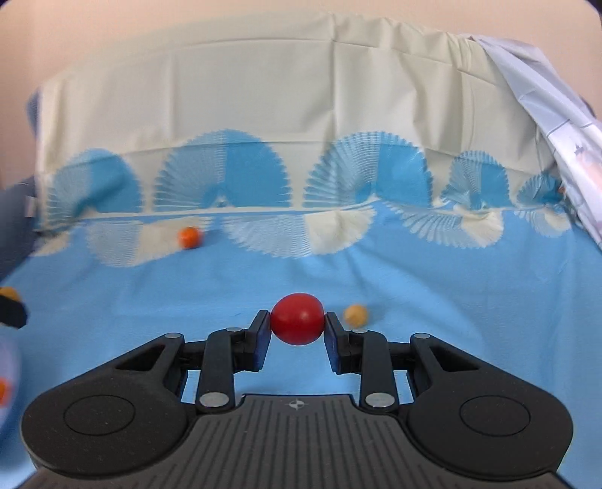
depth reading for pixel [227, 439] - 1.8 inches
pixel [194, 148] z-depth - 18.4 inches
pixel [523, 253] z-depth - 14.5 inches
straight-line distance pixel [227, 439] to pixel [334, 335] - 2.6 inches
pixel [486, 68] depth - 17.8 inches
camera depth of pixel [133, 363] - 2.9 inches
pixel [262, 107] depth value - 18.1 inches
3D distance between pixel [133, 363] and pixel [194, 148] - 18.7 inches
